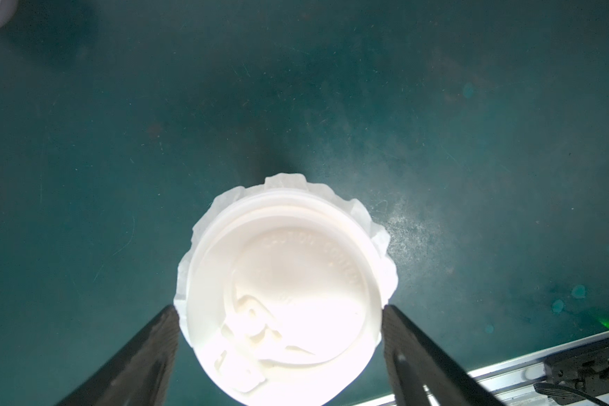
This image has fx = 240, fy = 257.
Determine, in the wrist camera frame, whether the TCP must shift up or down to point straight at the white lid at [288, 280]. up
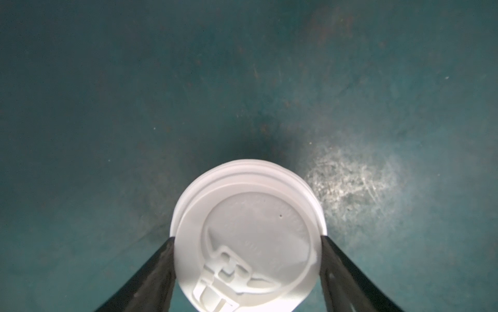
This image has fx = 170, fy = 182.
Determine, in the wrist camera frame, whether the TCP must shift up or down to point straight at the white lid at [248, 223]. up
